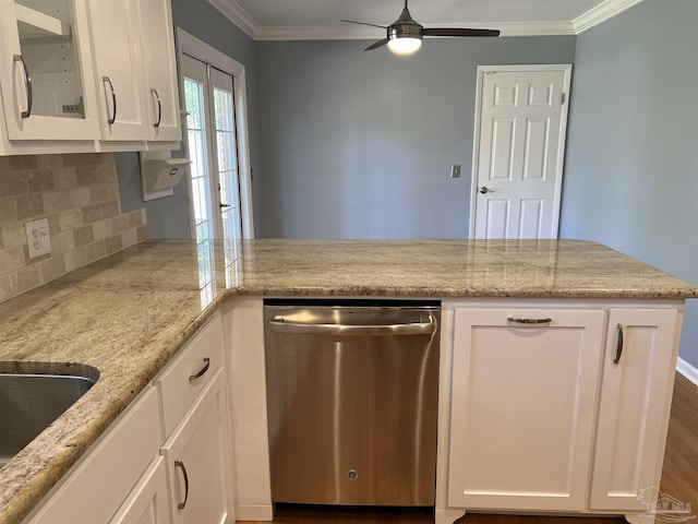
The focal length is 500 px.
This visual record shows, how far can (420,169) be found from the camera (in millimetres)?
4926

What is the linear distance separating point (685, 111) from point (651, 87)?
439mm

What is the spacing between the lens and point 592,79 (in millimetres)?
4305

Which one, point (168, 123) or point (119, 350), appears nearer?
point (119, 350)

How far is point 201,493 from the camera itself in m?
1.43

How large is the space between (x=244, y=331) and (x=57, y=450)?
906 mm

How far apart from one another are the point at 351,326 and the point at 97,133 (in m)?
0.93

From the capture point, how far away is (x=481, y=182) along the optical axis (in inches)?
194

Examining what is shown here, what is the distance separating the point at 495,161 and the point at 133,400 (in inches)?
176

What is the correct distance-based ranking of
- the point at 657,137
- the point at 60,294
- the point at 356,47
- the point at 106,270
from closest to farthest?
the point at 60,294
the point at 106,270
the point at 657,137
the point at 356,47

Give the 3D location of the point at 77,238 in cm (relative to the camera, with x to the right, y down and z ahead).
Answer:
(-98, -8, 181)

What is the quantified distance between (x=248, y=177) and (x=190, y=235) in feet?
4.68

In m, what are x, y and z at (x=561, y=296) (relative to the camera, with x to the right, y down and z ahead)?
(0.65, 0.11, 1.54)

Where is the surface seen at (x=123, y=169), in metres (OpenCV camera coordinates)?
(-0.99, -0.40, 2.20)

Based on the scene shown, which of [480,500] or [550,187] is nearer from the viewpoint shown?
[480,500]

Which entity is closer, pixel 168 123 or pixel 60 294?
pixel 60 294

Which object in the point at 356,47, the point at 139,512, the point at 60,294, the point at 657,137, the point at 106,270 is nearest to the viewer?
the point at 139,512

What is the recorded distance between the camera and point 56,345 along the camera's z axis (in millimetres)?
1135

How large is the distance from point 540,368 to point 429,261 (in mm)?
542

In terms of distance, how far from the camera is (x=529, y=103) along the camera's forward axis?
4.75 m

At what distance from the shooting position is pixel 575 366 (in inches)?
64.1

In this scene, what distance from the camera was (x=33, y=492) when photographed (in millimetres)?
688

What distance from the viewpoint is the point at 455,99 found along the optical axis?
4758 millimetres
